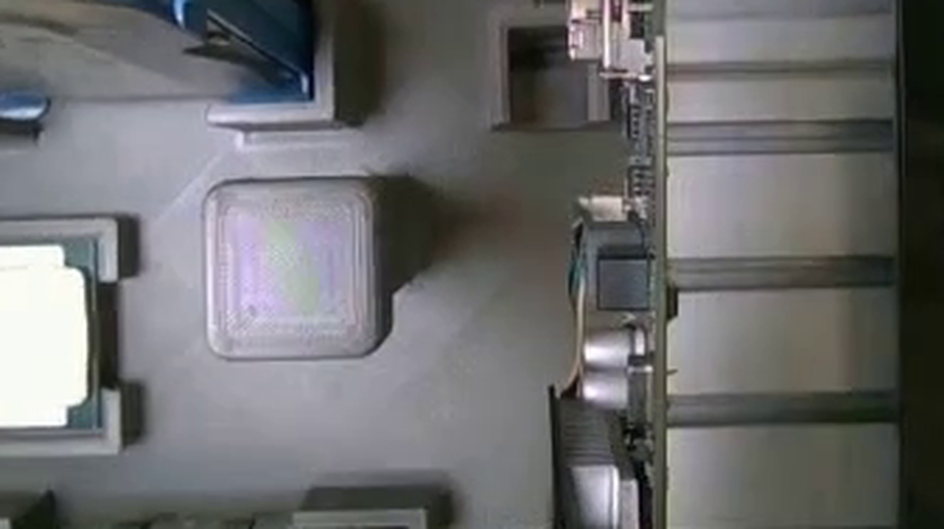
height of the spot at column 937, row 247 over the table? 1.6 centimetres
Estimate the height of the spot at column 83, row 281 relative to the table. 2.0 centimetres
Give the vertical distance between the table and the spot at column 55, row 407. 2.0 centimetres
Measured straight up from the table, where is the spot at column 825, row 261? 0.0 centimetres
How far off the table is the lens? 31.7 centimetres
